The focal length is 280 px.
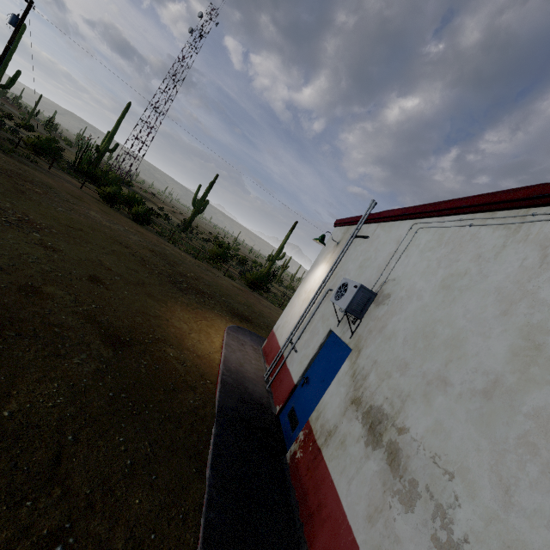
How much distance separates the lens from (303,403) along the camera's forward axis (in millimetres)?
5273

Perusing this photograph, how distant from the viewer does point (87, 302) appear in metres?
5.78

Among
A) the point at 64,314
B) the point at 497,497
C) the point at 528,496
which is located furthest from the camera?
the point at 64,314

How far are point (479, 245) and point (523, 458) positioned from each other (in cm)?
235

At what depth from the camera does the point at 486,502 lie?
209cm

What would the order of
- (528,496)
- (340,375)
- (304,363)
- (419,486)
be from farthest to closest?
(304,363) → (340,375) → (419,486) → (528,496)

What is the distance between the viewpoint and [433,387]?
2980 mm

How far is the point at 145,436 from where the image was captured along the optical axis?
11.6 ft

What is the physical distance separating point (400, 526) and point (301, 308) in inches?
221

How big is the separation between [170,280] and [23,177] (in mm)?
9860

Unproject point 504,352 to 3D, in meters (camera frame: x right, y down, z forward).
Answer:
(2.12, 0.72, 2.53)

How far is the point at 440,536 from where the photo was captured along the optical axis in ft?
7.32

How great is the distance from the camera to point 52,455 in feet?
9.03

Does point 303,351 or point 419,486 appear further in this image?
point 303,351

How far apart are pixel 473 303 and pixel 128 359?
17.3 ft

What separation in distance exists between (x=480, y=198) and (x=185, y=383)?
5.60m

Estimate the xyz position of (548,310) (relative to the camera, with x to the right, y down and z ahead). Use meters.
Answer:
(2.39, 0.31, 2.40)

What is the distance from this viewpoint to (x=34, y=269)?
5.86 m

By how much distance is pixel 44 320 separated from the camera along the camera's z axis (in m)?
4.54

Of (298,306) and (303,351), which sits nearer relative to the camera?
(303,351)

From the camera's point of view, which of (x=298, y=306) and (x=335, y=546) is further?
(x=298, y=306)

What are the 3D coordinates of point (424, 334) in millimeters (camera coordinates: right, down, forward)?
(1889, 753, 3465)

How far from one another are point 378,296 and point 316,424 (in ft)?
7.79
